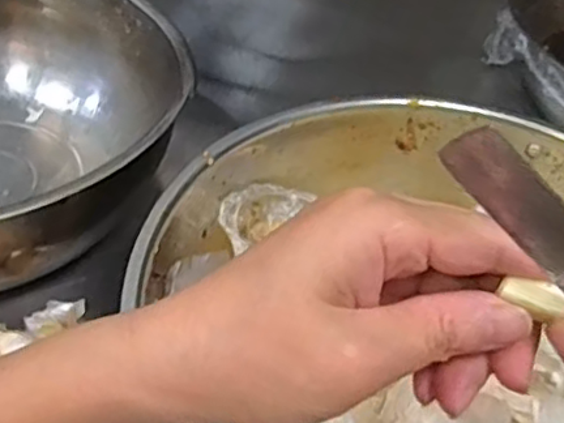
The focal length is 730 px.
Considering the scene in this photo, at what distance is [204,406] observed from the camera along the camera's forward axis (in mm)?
222

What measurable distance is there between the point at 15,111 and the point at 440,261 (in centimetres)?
42.8

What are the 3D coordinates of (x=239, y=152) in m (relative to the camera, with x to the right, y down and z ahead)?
(-0.025, -0.035, 0.421)

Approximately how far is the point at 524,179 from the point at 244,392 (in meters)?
0.10

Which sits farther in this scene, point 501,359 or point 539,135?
point 539,135

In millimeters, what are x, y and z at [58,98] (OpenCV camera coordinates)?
(-163, -82, 515)

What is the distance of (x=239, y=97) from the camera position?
0.61 metres

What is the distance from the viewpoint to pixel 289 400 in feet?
0.70

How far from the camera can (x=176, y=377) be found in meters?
0.22

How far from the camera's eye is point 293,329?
0.696ft

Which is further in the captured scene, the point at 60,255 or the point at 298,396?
the point at 60,255

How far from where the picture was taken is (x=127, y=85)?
532 millimetres

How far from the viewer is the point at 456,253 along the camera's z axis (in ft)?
0.74

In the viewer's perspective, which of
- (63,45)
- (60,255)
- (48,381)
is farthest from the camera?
(63,45)

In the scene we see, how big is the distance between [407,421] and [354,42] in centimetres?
45.8

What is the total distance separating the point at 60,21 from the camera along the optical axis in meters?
0.49

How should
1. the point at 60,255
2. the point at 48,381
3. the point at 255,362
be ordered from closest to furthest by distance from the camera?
the point at 255,362, the point at 48,381, the point at 60,255

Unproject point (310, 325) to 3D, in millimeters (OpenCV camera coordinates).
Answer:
(8, 32, 212)

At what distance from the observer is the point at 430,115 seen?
1.532ft

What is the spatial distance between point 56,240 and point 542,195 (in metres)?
0.29

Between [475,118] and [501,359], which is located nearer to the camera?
[501,359]

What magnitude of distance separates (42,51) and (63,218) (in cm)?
15.2

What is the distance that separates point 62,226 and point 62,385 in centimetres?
19.4
